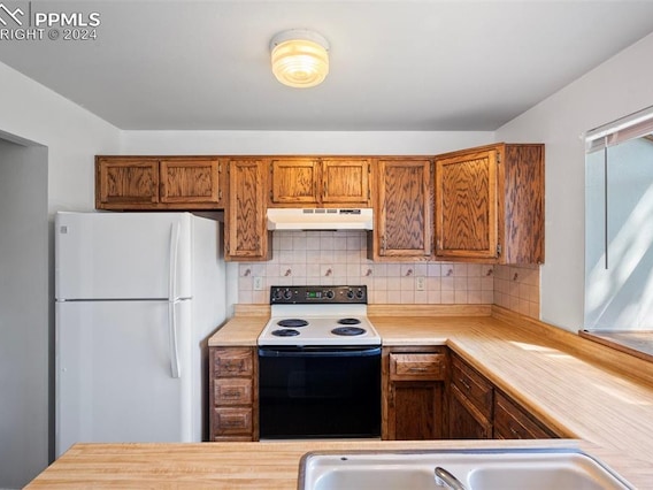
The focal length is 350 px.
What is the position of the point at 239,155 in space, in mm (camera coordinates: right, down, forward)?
(-623, -639, 2504)

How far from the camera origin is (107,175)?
2439 mm

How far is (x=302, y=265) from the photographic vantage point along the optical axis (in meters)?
2.81

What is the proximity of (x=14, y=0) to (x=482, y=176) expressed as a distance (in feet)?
7.74

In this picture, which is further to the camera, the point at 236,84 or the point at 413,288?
the point at 413,288

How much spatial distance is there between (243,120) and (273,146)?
0.33 metres

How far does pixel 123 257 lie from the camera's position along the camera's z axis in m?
1.89

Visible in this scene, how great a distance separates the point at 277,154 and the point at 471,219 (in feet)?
4.85

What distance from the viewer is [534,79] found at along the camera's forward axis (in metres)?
1.87

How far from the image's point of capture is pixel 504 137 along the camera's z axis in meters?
2.61

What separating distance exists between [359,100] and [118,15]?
4.16ft

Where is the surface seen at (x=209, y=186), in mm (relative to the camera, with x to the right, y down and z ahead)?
(-828, -412, 2477)

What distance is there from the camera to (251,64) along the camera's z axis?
1686 millimetres

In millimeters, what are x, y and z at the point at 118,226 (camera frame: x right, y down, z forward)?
(-1130, -103, 1897)

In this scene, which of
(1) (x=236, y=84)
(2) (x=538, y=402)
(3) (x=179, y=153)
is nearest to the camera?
(2) (x=538, y=402)

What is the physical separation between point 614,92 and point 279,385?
2333 millimetres

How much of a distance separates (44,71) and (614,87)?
9.09 ft

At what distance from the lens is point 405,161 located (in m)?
2.52

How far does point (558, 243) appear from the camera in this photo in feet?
6.71

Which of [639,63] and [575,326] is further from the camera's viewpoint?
[575,326]

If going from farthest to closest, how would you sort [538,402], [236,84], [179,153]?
[179,153] → [236,84] → [538,402]

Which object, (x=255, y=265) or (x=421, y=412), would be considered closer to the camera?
(x=421, y=412)

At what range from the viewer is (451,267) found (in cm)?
281
